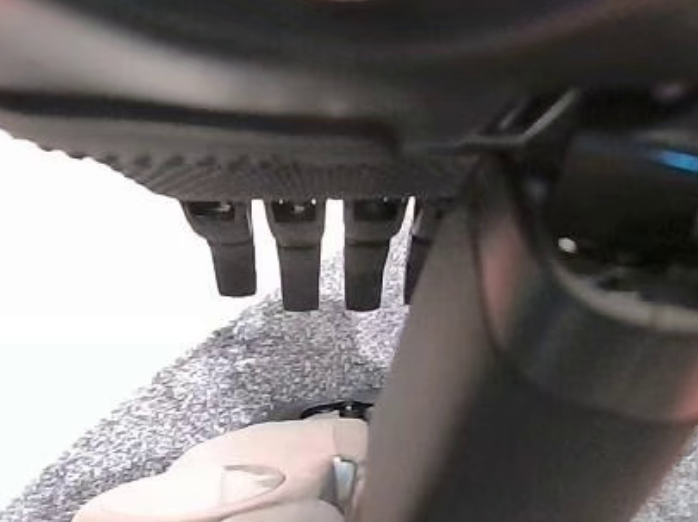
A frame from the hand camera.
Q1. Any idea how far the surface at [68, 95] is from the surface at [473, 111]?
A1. ~43 millimetres

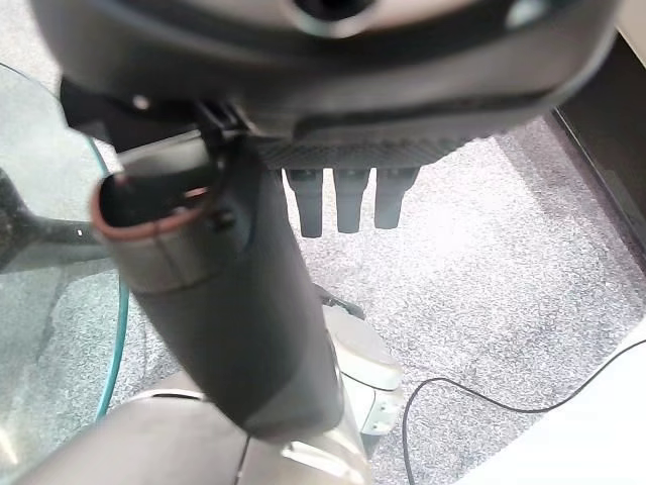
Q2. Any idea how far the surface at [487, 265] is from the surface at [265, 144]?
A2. ~640 millimetres

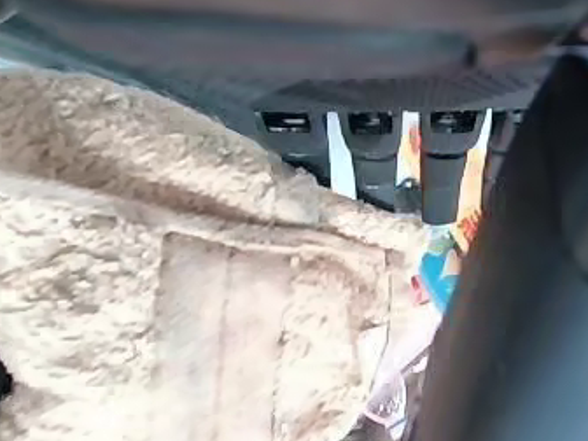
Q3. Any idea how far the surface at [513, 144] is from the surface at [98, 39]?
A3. ~51 millimetres

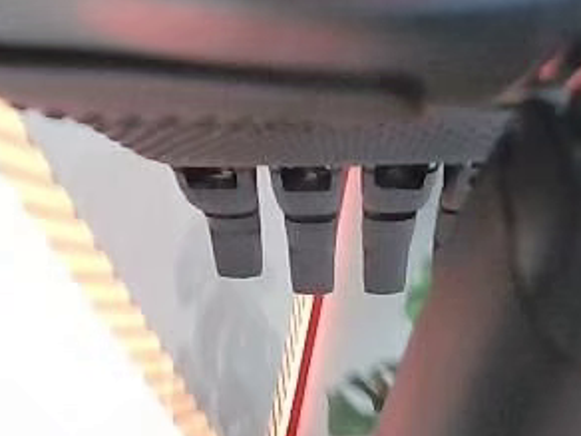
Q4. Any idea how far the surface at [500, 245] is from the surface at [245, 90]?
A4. ~32 millimetres

